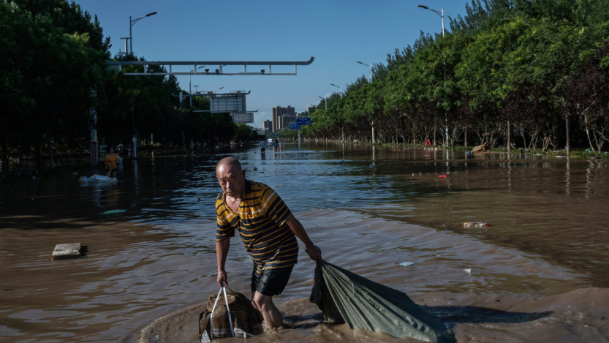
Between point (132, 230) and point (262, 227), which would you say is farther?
point (132, 230)

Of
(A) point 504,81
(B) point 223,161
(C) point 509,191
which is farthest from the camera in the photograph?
(A) point 504,81

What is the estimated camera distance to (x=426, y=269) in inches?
283

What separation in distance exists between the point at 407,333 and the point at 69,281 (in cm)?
444

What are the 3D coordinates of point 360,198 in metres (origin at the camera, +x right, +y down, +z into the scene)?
(1.50, 0.73, 15.08)

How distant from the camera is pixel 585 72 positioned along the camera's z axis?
99.1ft

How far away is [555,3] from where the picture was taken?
173ft

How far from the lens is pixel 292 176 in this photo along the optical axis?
2391cm

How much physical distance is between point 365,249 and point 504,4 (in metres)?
56.1

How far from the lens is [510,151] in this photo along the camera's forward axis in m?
42.2

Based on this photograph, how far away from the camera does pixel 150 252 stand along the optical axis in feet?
28.1

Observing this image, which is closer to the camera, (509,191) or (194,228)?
(194,228)

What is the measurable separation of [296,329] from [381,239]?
14.5 ft

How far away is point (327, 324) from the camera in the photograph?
5.16 meters

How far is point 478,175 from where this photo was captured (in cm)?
2172

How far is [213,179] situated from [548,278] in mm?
17953

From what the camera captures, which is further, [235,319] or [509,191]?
[509,191]

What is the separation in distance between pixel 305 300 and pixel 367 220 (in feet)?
18.0

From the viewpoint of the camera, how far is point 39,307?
19.0ft

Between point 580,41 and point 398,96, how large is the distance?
28702 mm

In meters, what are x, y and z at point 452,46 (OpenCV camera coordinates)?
(13.27, -11.19, 49.87)

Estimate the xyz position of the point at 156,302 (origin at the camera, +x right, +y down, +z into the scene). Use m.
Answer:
(-1.61, 1.42, 6.01)

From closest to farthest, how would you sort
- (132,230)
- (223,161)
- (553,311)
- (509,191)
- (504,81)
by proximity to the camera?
(223,161) < (553,311) < (132,230) < (509,191) < (504,81)
